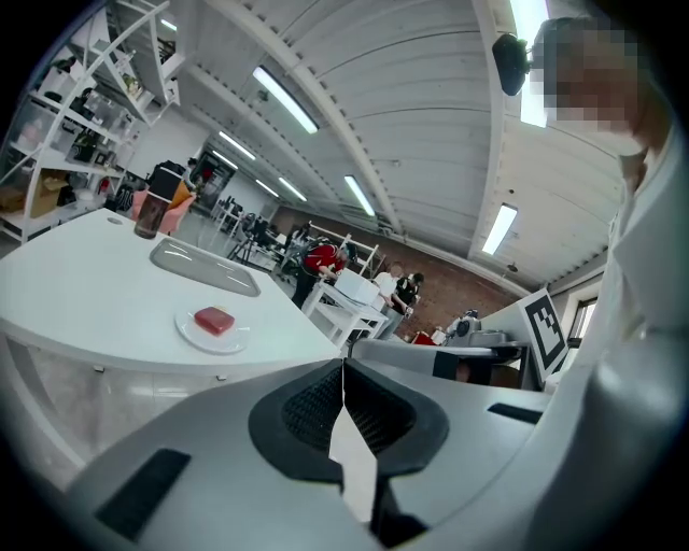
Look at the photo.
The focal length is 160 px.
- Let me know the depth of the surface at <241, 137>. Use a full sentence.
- The depth of the surface at <241, 137> is 3.44 metres.
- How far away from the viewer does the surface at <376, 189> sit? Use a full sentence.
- The surface at <376, 189> sits 2.95 metres from the camera.
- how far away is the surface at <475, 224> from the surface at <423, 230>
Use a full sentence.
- The direct distance between the surface at <423, 230> and the surface at <475, 224> works out to 1.41 metres.
